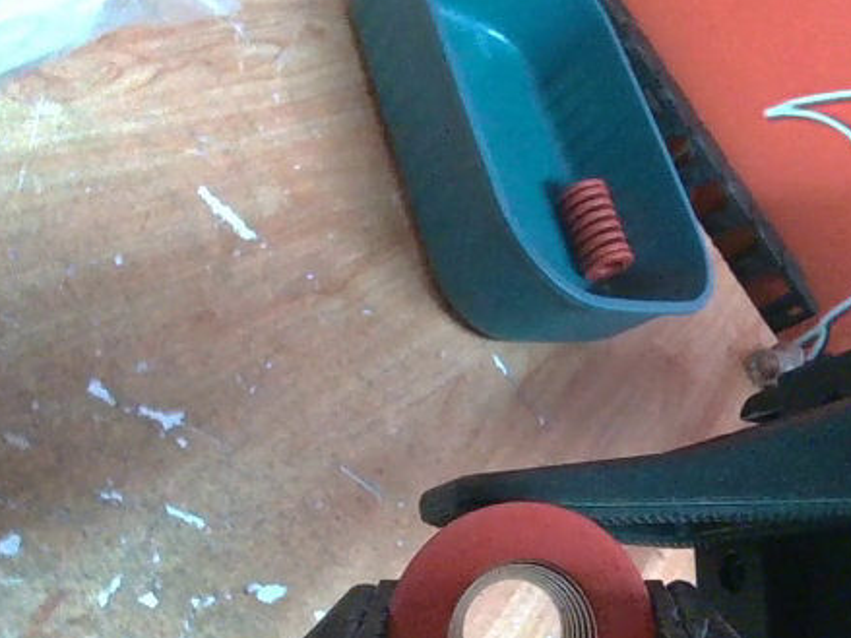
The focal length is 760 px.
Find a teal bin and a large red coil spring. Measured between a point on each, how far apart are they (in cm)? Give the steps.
Teal bin: at (510, 97), depth: about 47.0 cm
Large red coil spring: at (588, 210), depth: about 43.5 cm
Gap in the image plane: about 8.9 cm
Depth gap = 47.0 - 43.5 = 3.5 cm
Distance = sqrt(gap in the image plane^2 + depth gap^2) = sqrt(8.9^2 + 3.5^2) = 9.6 cm
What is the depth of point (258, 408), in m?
0.269
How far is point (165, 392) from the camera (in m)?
0.247
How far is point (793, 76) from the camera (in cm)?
60.3
